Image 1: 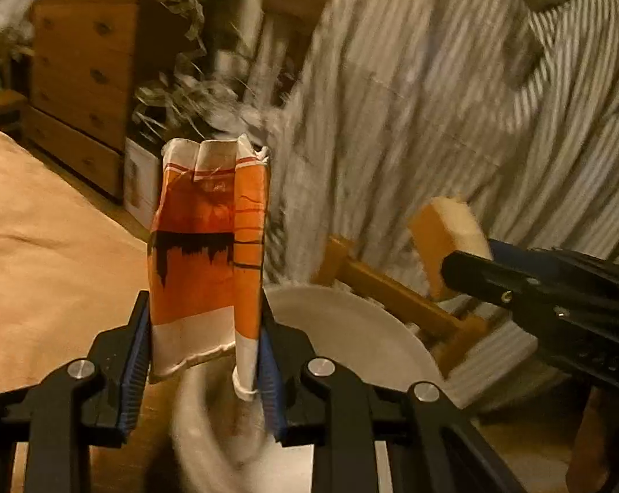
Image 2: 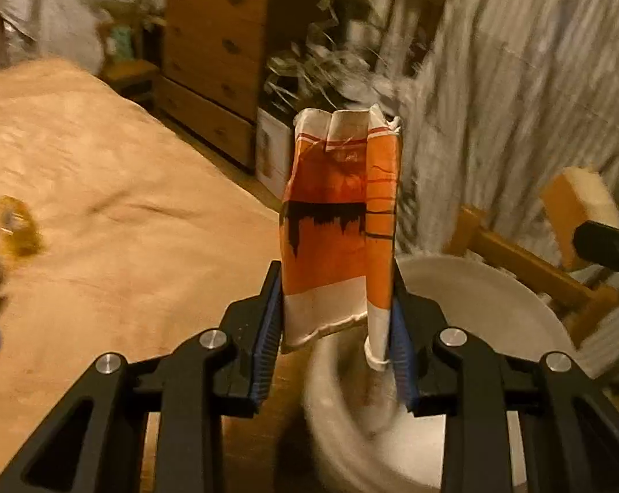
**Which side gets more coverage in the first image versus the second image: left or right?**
right

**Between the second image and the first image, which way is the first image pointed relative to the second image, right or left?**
right

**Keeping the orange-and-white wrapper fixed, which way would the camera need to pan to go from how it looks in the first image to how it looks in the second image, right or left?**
left

